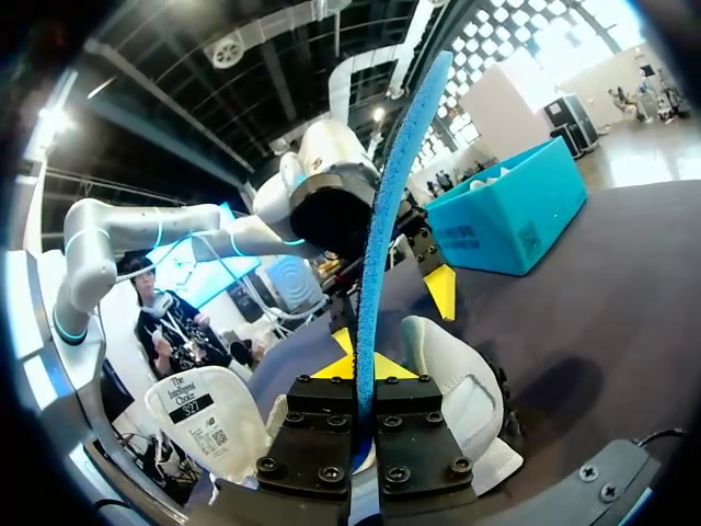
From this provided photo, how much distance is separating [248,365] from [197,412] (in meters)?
3.582

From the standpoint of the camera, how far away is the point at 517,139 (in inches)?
150.04

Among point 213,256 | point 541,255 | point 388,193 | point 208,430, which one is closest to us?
point 388,193

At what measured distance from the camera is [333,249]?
24.2 cm

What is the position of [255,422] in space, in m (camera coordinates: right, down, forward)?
(-0.075, 0.105, 0.119)

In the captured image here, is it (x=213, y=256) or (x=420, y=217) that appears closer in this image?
(x=420, y=217)

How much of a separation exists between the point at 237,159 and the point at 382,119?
4804 mm

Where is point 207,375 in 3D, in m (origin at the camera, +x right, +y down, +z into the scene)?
(-0.104, 0.070, 0.113)

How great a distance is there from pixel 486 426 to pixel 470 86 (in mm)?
6618

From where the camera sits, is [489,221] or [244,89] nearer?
[489,221]

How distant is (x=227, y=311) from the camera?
145.90 inches

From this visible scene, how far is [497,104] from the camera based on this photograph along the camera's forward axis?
11.975 ft

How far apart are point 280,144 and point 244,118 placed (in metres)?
1.582

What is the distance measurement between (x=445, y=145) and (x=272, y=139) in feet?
17.261

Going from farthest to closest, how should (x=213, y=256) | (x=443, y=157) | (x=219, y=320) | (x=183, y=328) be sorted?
(x=443, y=157)
(x=219, y=320)
(x=183, y=328)
(x=213, y=256)

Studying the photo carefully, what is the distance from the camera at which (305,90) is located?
14.077ft

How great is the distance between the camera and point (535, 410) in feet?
0.374

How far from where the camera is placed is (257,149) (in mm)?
5603

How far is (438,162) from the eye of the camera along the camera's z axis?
256.33 inches

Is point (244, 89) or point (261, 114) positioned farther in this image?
point (261, 114)

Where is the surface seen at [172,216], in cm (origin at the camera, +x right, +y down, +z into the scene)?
(-47.5, -13.0, 40.7)

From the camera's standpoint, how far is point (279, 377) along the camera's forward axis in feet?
1.578

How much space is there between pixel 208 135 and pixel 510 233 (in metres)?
6.345
